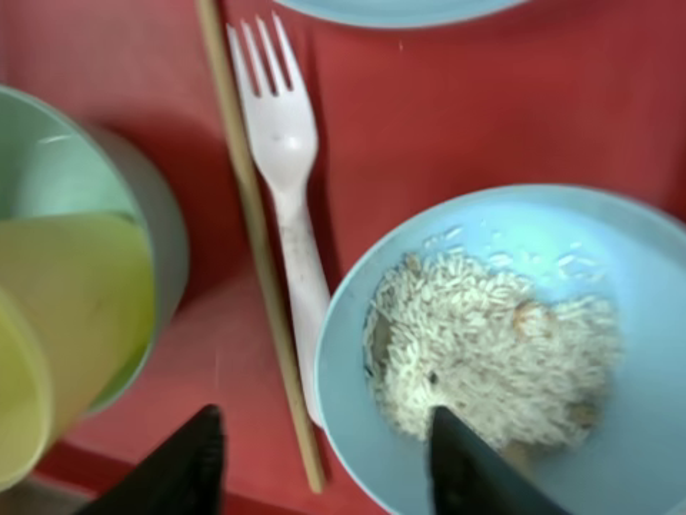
Which of the spot at [99, 165] and the spot at [140, 315] is at the greater distance from the camera? Answer: It's the spot at [99, 165].
Camera-to-spot at [56, 341] range? Answer: About 11.7 centimeters from the camera.
Give me the range from the camera to the spot at [145, 95]. Answer: Maybe 17.3 centimeters.
